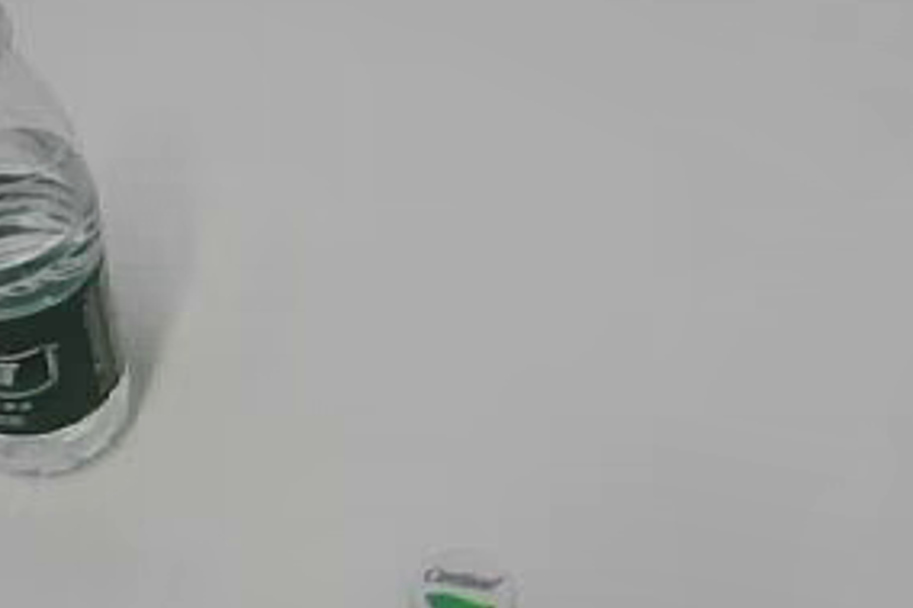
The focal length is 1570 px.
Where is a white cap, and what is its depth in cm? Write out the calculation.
Position in the image: (467, 599)
Endpoints: (413, 603), (515, 603)
Size in pixels = 515 - 413 = 102 px
Actual size ≈ 3.1 cm
Depth = focal length · actual size / size in pixels = 1570 · 3.1 / 102 = 47.7 cm
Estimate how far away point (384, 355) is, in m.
0.555
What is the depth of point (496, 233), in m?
0.588
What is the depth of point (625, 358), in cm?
54.7
